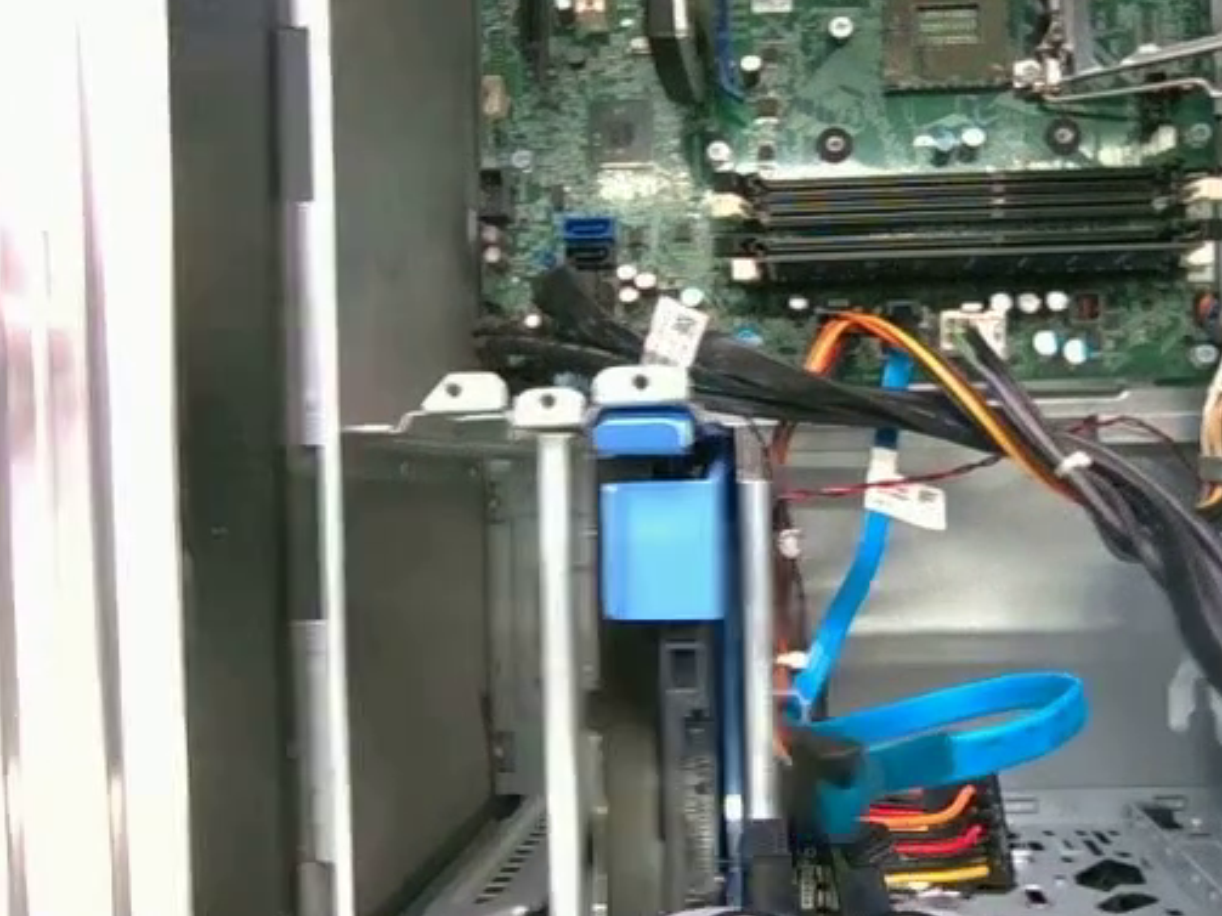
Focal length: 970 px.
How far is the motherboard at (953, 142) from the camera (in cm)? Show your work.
True size ~ 24.3 cm
Opposite edges: (482, 142), (1218, 142)
Size in pixels = 1218 - 482 = 736 px
Depth = focal length * true size / size in pixels = 970 * 24.3 / 736 = 32.0 cm
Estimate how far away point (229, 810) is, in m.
0.17
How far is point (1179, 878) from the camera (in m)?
0.28
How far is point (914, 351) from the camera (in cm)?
27.3
